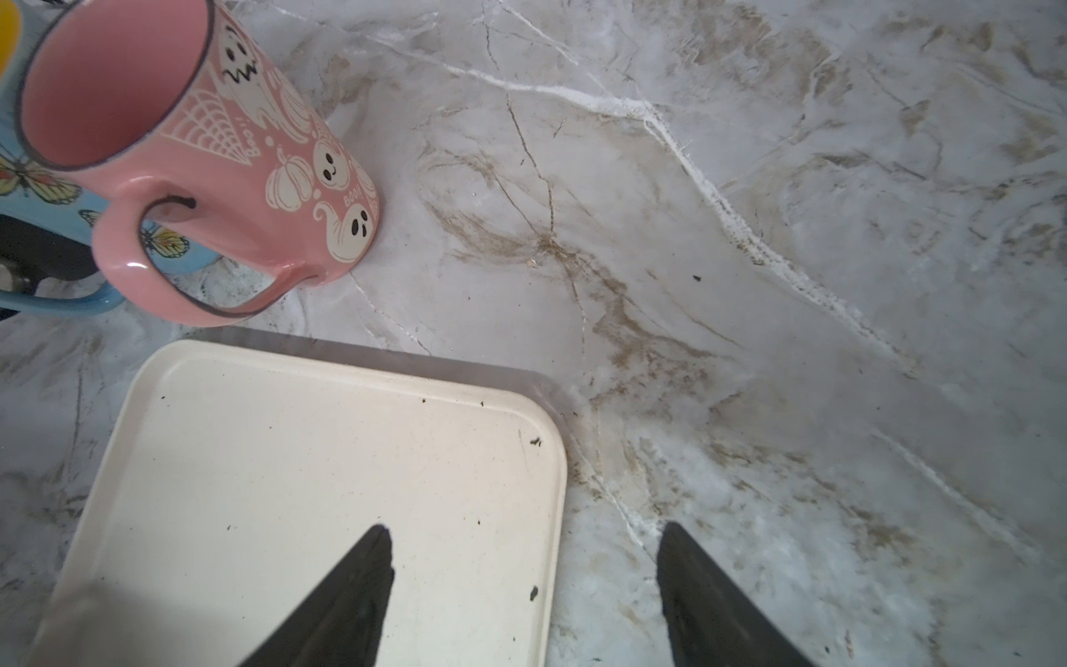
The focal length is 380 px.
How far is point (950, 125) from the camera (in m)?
0.20
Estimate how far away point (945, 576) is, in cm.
15.6
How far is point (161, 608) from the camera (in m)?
0.21
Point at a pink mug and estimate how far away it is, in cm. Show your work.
Position in the image: (172, 154)
Edge pixels: (93, 236), (283, 77)
Span in pixels = sqrt((283 - 93)^2 + (236 - 77)^2) = 248 px
Physical span: about 9.2 cm
Depth = focal length * physical span / span in pixels = 380 * 9.2 / 248 = 14.1 cm
